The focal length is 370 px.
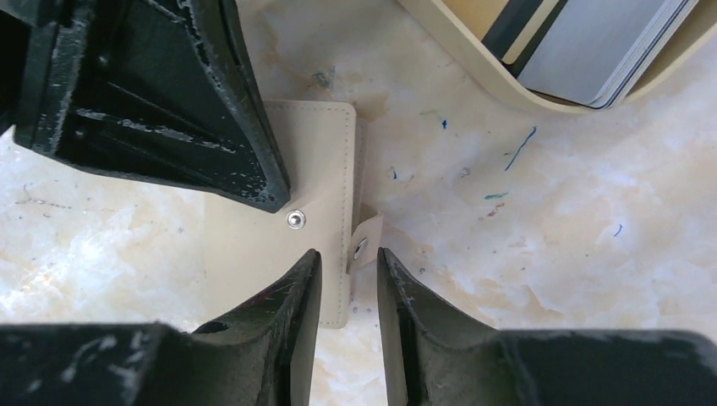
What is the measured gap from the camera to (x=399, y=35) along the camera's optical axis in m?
0.169

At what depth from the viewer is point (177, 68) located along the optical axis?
0.346 feet

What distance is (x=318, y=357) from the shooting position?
21.3 centimetres

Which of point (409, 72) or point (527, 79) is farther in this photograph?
point (409, 72)

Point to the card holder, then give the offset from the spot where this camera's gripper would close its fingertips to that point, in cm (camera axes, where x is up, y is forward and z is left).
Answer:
(254,245), offset (0.2, 2.2, 4.5)

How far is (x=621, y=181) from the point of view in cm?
17.8

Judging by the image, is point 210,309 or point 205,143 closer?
point 205,143

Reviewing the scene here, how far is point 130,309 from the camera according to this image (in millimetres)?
214

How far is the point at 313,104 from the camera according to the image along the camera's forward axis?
0.152m

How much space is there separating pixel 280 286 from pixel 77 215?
0.170 metres

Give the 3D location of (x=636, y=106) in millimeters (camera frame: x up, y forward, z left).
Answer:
(47, 170, -130)

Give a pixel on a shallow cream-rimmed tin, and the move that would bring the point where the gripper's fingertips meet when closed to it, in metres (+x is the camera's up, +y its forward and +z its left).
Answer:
(494, 71), offset (0.069, -0.017, -0.053)

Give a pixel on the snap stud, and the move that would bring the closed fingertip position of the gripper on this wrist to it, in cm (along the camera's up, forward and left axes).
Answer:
(294, 220), offset (1.4, 1.6, 2.5)

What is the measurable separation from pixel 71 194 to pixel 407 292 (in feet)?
0.661

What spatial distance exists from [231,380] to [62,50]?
89 millimetres

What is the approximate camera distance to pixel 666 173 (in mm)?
176

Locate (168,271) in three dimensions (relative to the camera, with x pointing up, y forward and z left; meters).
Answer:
(-0.037, 0.206, 0.108)

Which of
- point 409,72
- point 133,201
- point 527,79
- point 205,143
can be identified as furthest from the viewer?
point 133,201

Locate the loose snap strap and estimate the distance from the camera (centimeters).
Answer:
(360,245), 17.2 centimeters

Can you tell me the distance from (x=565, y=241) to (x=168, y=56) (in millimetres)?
191

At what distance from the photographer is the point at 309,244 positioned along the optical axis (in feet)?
0.548
